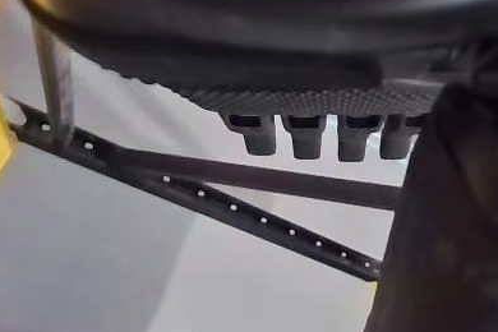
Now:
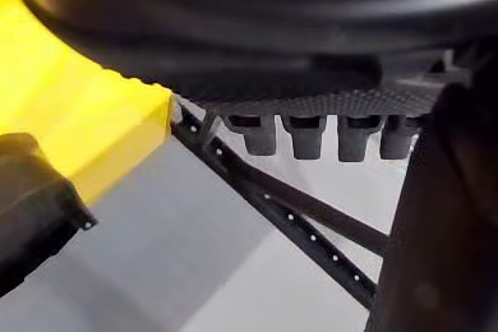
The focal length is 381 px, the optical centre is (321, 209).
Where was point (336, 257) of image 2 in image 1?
[264, 219]
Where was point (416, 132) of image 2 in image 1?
on the gripper
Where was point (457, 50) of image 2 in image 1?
on the gripper
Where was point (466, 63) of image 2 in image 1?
on the gripper
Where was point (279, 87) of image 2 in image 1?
on the gripper
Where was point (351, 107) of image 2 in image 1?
on the gripper
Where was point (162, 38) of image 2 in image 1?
on the gripper
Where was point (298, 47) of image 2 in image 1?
on the gripper
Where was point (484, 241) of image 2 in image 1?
on the gripper
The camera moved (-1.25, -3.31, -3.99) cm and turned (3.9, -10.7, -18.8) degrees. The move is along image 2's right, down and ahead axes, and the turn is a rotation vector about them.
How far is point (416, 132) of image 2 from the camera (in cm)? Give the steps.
Match in image 1: it moves with the camera, so can't triangulate
Depth ≈ 11.2 cm
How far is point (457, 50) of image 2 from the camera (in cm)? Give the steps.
Match in image 1: it moves with the camera, so can't triangulate
Depth ≈ 5.2 cm
